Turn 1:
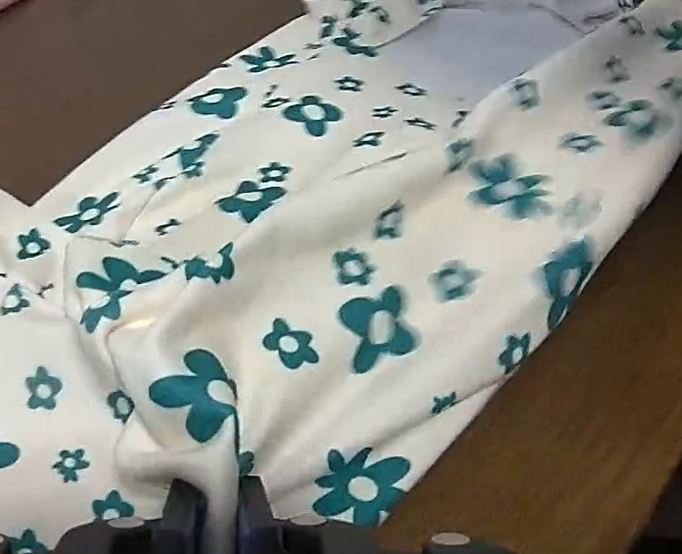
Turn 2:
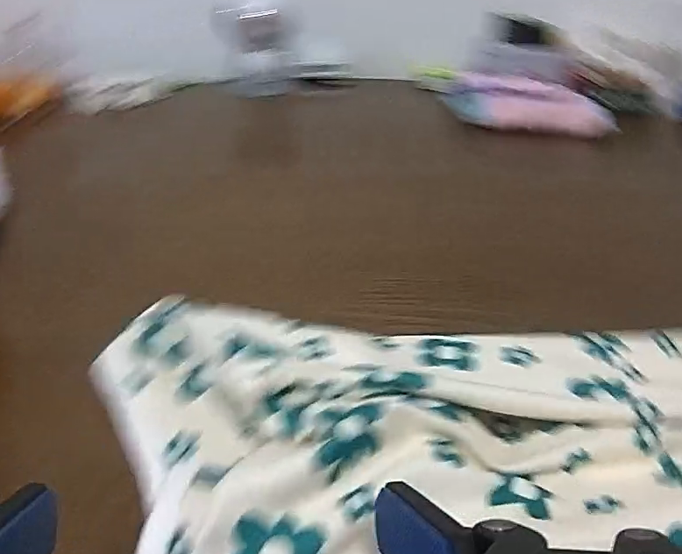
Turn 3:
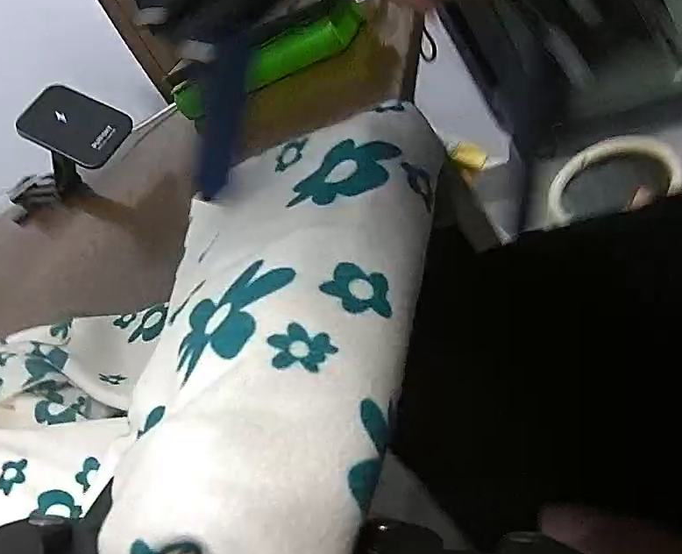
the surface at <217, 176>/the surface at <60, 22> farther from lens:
The surface at <60, 22>.
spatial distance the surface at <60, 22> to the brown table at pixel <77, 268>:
95.0 cm.
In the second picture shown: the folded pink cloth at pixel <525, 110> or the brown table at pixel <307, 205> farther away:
The folded pink cloth.
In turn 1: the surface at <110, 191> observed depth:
28.5 cm.
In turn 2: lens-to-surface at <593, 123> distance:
64.0 cm.
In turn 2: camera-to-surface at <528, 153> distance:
58.5 cm.
